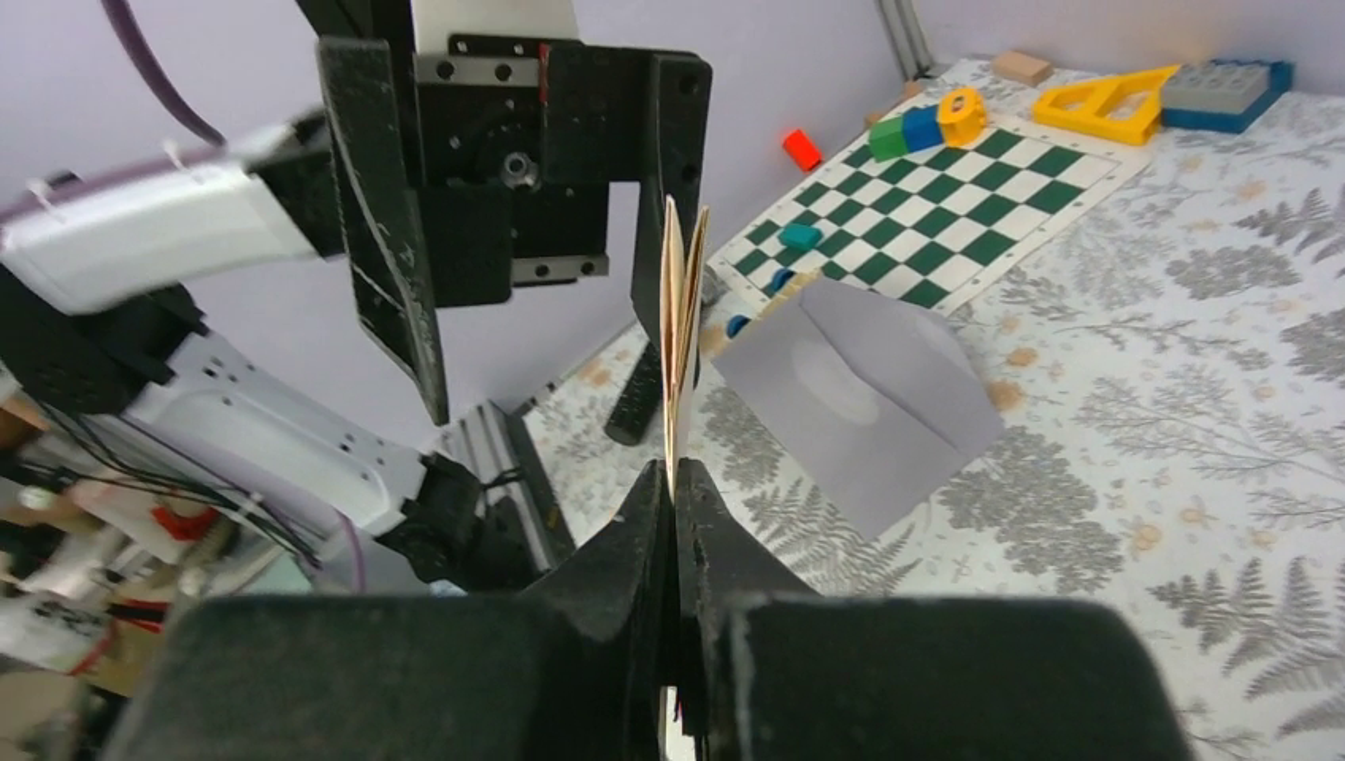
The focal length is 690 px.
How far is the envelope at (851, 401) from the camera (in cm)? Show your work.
Actual size ≈ 16.3 cm
Endpoints: (791, 454), (943, 322)
Size in the image = √((943 - 791)² + (454 - 322)²) = 201 px
Distance = focal length × actual size / size in the image = 690 × 16.3 / 201 = 56.0 cm
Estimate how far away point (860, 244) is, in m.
0.708
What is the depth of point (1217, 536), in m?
0.378
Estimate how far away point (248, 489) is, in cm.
83.7
